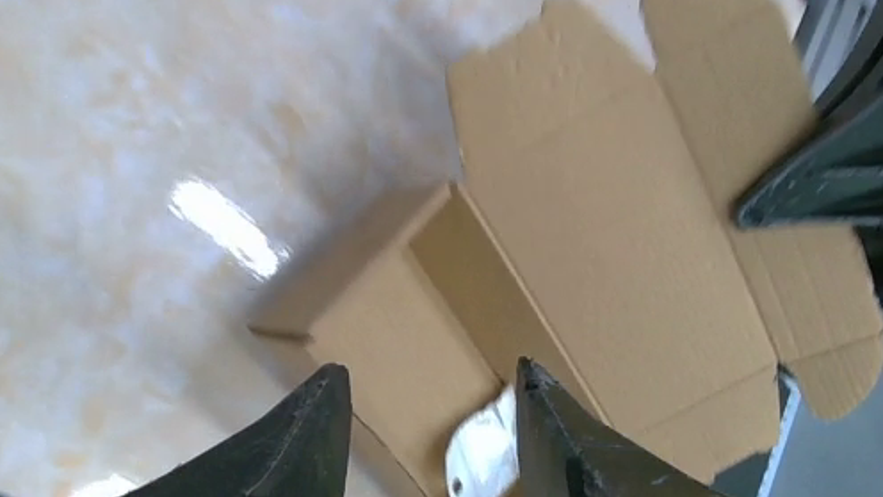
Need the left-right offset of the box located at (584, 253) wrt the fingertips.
7.0 cm right

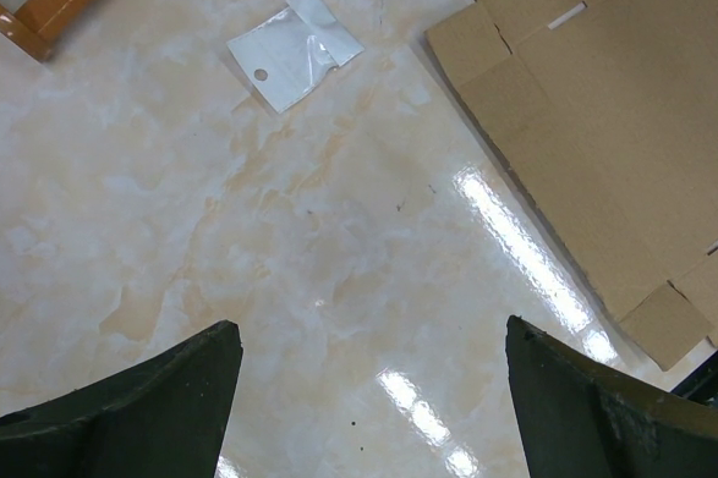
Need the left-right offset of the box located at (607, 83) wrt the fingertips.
15.0 cm right

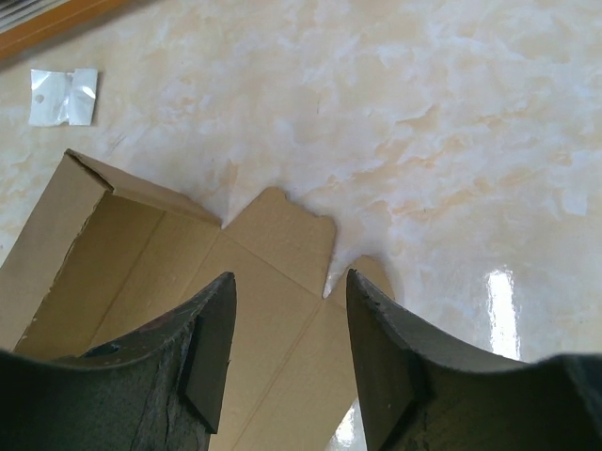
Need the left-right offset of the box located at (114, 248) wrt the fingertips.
12.6 cm left

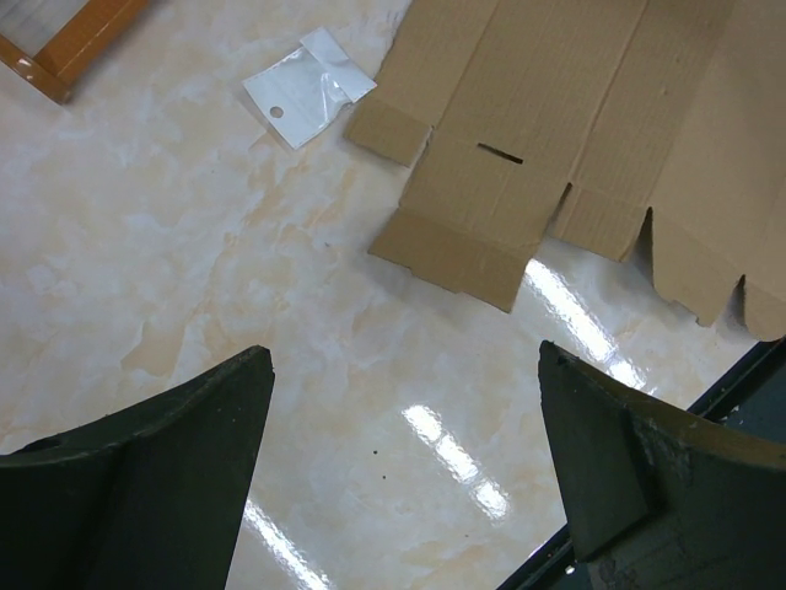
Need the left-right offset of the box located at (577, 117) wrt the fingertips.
10.7 cm right

